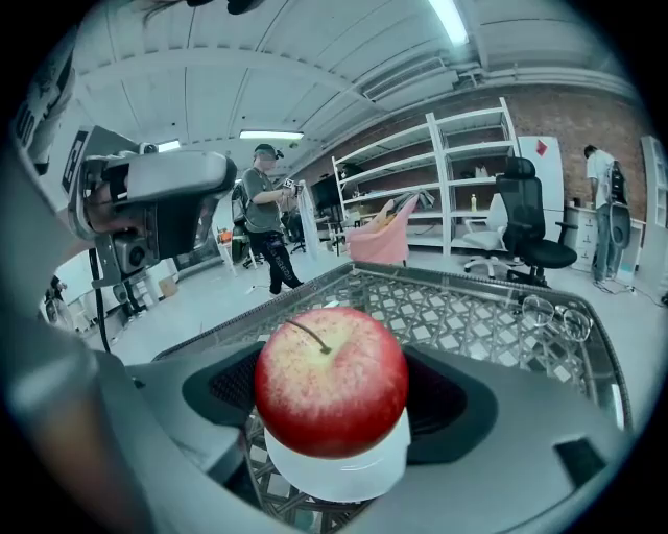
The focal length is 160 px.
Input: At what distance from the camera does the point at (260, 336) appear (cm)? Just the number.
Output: 24.2
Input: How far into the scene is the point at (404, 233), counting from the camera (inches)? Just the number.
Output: 45.3
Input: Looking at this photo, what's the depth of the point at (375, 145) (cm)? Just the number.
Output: 183.2
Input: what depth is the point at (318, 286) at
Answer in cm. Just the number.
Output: 37.9
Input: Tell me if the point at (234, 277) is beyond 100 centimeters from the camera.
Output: yep
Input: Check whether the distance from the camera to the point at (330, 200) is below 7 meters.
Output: yep
